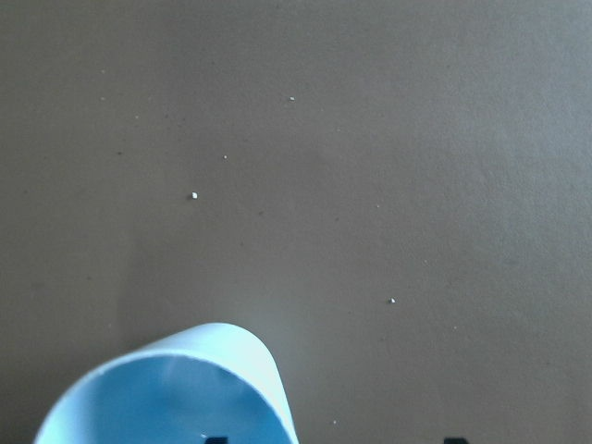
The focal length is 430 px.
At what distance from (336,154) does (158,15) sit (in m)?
0.107

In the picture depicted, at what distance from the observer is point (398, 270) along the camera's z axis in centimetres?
20.3

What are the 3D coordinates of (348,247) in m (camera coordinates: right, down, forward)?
(0.024, 0.013, 0.203)

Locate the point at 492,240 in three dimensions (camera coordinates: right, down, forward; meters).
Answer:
(0.093, 0.010, 0.204)

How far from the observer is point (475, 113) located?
20.5 centimetres

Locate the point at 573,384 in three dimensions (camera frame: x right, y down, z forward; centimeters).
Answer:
(13.2, 7.8, 20.3)

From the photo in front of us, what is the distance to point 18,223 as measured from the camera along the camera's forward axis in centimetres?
20.0

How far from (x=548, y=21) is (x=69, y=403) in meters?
0.254

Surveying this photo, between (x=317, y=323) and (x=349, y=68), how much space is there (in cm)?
12.2

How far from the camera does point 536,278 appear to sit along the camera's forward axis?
20.4cm

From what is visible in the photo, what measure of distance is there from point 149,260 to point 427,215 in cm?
13.3

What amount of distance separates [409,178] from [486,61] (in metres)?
0.068

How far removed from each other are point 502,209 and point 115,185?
0.184m

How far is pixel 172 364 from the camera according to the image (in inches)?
7.83

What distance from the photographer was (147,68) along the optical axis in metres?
0.203

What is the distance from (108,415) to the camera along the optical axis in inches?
6.08

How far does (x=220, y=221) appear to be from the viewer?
20.2 cm

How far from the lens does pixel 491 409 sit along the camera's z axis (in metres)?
0.202
